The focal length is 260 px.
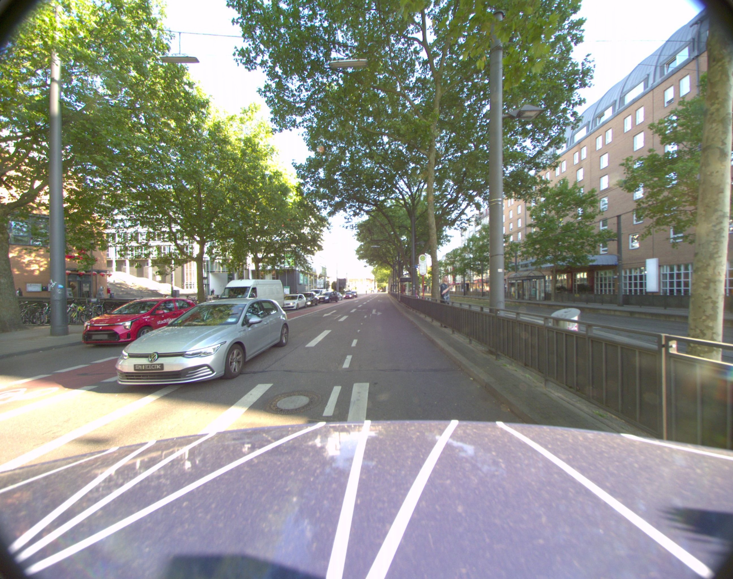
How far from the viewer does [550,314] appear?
16449mm

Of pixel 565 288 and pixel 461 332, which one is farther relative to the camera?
pixel 565 288

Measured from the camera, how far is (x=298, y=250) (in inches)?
1351

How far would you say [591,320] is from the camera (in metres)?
13.5

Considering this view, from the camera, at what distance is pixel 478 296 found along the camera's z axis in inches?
1662

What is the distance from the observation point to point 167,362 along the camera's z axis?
401 cm

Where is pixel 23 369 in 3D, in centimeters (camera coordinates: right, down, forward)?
(-838, 187, 627)

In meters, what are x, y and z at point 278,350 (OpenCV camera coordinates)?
(-2.46, 1.62, 7.11)

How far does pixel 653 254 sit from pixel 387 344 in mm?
35921

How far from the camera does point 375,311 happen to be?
19.4 metres

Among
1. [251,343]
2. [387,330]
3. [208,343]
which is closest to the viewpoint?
[208,343]

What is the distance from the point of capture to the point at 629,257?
98.3 feet

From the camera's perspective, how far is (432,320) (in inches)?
408

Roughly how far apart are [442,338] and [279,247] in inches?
1229

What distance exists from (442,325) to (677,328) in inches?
396

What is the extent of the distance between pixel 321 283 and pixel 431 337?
49.1m

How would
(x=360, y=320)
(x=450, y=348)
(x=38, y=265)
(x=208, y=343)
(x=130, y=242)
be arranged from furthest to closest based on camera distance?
(x=38, y=265)
(x=130, y=242)
(x=360, y=320)
(x=450, y=348)
(x=208, y=343)

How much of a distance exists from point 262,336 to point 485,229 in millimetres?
38547

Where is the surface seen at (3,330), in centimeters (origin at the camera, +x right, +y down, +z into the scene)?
(-1458, 152, 1030)

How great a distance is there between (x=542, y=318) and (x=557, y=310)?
6162mm

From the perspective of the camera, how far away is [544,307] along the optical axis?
21.1 m

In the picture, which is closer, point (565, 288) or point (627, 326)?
point (627, 326)

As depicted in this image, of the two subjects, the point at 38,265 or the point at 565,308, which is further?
the point at 38,265
